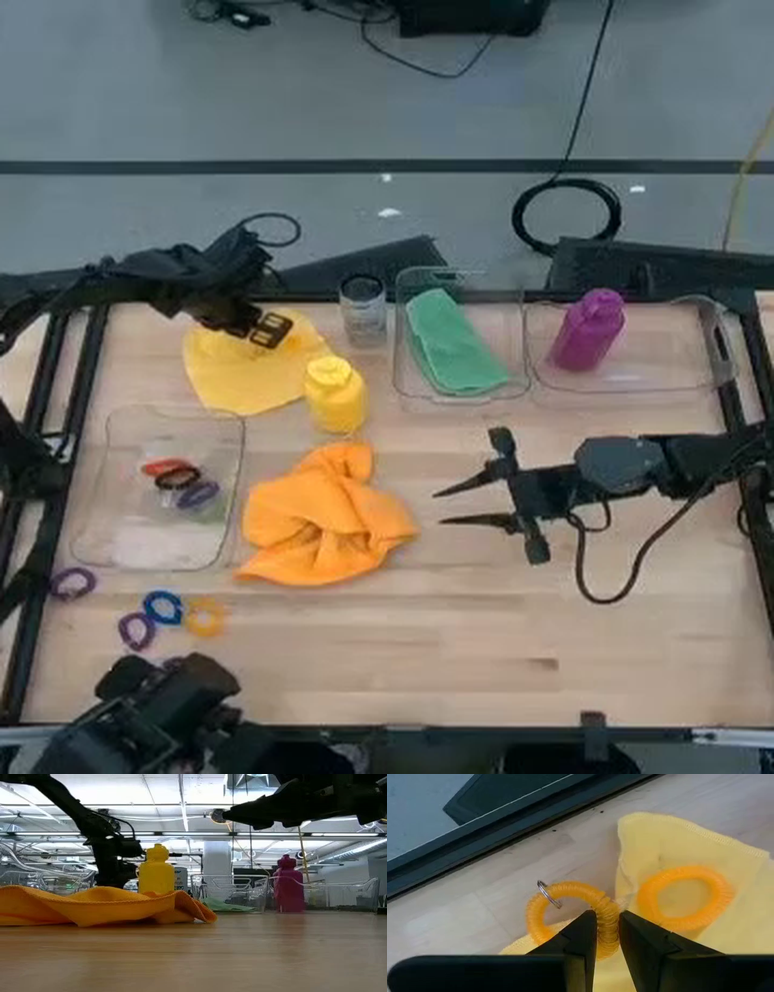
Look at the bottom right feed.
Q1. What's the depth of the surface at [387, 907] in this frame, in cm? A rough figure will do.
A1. approximately 12 cm

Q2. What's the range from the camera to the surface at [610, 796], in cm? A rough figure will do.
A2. approximately 13 cm

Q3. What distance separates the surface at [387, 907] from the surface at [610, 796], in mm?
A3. approximately 159 mm

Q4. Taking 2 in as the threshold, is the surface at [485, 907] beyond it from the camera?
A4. yep

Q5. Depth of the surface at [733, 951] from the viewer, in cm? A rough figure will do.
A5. approximately 12 cm

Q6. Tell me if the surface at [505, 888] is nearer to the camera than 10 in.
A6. yep

